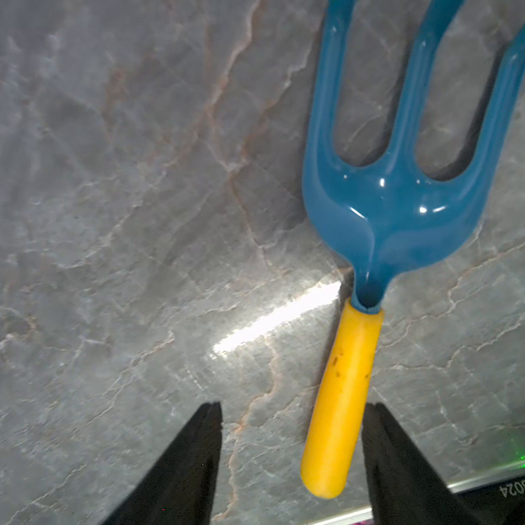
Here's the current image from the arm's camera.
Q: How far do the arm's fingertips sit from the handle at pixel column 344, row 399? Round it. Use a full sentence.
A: Distance from the claw tips to the handle at pixel column 344, row 399 is estimated at 4 centimeters.
